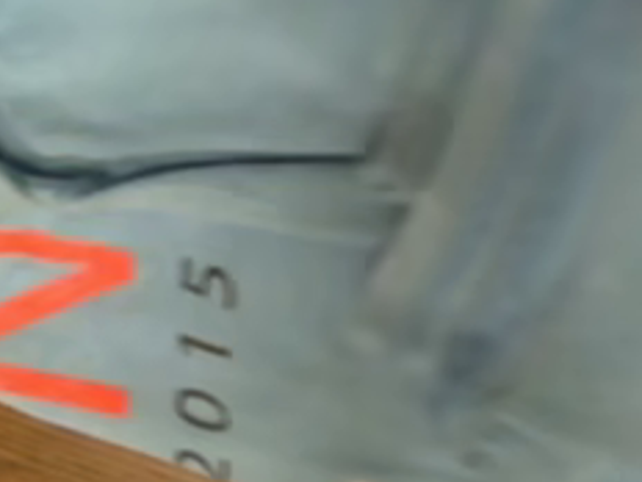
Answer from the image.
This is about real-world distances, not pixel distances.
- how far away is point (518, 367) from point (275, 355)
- approximately 5.5 centimeters
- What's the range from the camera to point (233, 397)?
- approximately 21.7 centimeters
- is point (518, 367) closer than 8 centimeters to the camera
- no
